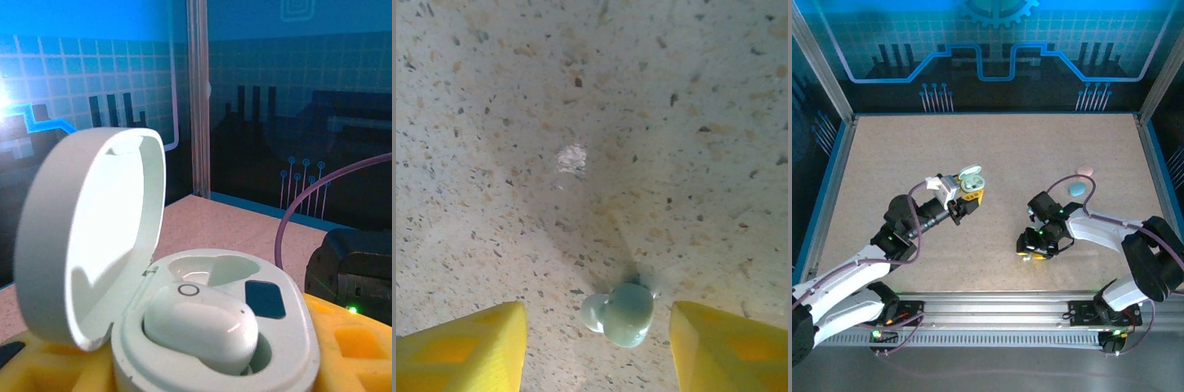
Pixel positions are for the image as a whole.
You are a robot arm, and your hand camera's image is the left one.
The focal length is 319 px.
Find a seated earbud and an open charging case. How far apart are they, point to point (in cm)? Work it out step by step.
Seated earbud: at (199, 327), depth ≈ 5.6 cm
Open charging case: at (90, 246), depth ≈ 6.7 cm
Gap across the image ≈ 2.7 cm
Depth gap = 6.7 - 5.6 = 1.1 cm
Straight-line distance = √(gap across the image² + depth gap²) = √(2.7² + 1.1²) = 2.9 cm
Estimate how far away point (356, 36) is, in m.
0.61
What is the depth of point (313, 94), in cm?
69.8
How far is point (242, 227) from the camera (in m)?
0.73
